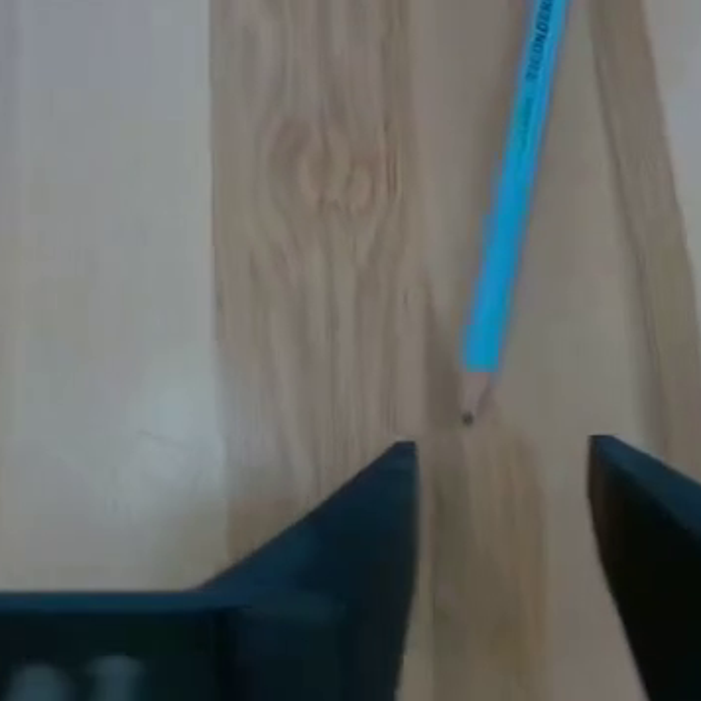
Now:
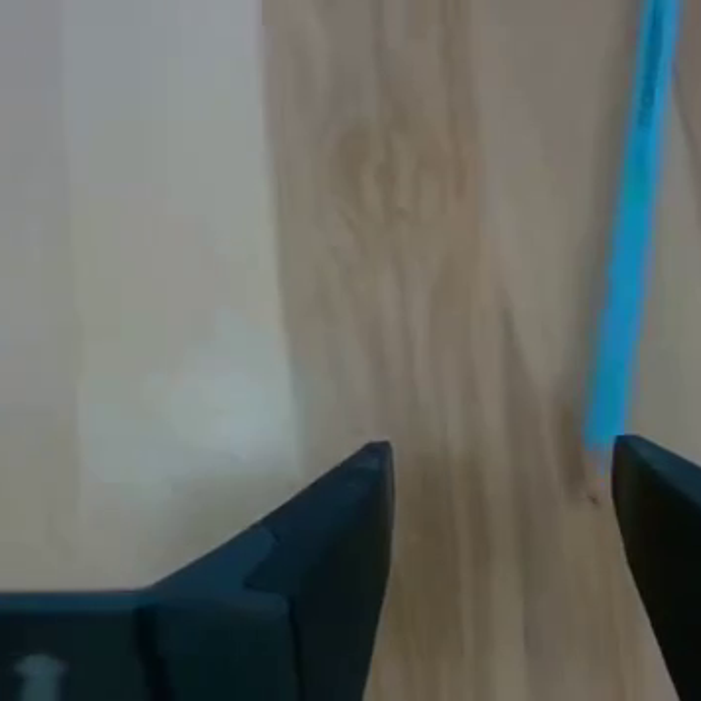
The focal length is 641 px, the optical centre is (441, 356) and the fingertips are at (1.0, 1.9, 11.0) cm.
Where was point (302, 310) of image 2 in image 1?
[233, 304]
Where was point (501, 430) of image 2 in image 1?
[419, 416]
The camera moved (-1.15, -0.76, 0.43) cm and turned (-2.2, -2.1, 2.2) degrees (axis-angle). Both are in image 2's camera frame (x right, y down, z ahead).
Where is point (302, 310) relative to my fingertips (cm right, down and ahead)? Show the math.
Same point in image 1: (233, 304)
Lens distortion: small
Corrected for the turn = (233, 304) rotated by (2.2, 2.1, -2.2) degrees = (256, 287)
Shift in x = 256 − 302 = -46 px
Pixels from centre = 256 − 441 = -185 px
Depth = (focal length × move right − pixels from centre × move ahead) ÷ shift = (641 × (-1.15) − (-185) × 0.43) ÷ (-46) = (-737.15 − (-79.55)) ÷ (-46) = -657.6 ÷ (-46) = 14.3 cm
Right of the camera = (x − centre x) × depth ÷ focal length = (302 − 441) × 14.3 ÷ 641 = -3.1 cm
Down from the camera = (y − centre y) × depth ÷ focal length = (310 − 356) × 14.3 ÷ 641 = -1.0 cm
From the fingertips = (right, down, depth) − fingertips = (-3.1, -1.0, 14.3) − (1.0, 1.9, 11.0) = (-4.1, -2.9, 3.3) cm
Between the fingers? no
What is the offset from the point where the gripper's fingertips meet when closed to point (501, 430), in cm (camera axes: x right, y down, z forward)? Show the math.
Same point in image 1: (419, 416)
Lens distortion: small
Corrected for the turn = (419, 416) rotated by (2.2, 2.1, -2.2) degrees = (444, 392)
Shift in x = 444 − 501 = -57 px
Pixels from centre = 444 − 441 = 3 px
Depth = (focal length × move right − pixels from centre × move ahead) ÷ shift = (641 × (-1.15) − 3 × 0.43) ÷ (-57) = (-737.15 − 1.29) ÷ (-57) = -738.44 ÷ (-57) = 13.0 cm
Right of the camera = (x − centre x) × depth ÷ focal length = (501 − 441) × 13.0 ÷ 641 = 1.2 cm
Down from the camera = (y − centre y) × depth ÷ focal length = (430 − 356) × 13.0 ÷ 641 = 1.5 cm
From the fingertips = (right, down, depth) − fingertips = (1.2, 1.5, 13.0) − (1.0, 1.9, 11.0) = (0.2, -0.4, 2.0) cm
Between the fingers? no
